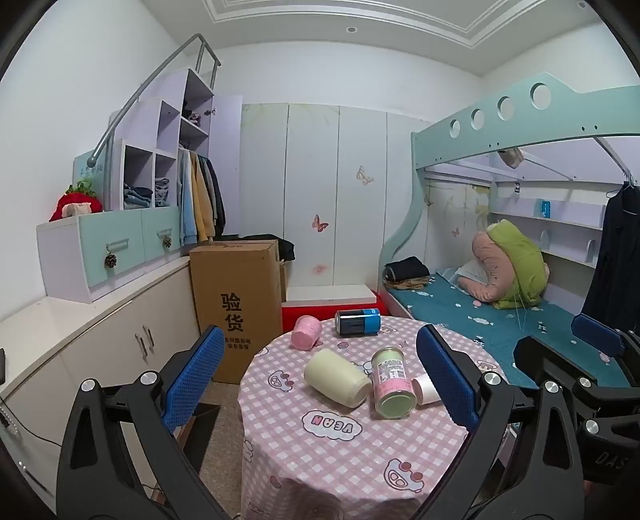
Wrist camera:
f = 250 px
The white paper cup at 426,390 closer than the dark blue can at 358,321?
yes
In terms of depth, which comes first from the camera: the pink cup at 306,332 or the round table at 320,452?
The round table is nearer the lens.
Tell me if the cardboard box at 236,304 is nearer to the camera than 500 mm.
no
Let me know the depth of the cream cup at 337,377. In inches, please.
14.8 in.
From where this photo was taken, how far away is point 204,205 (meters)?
I'd say 1.340 m.
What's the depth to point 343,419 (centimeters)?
It's roughly 34.5 cm from the lens.
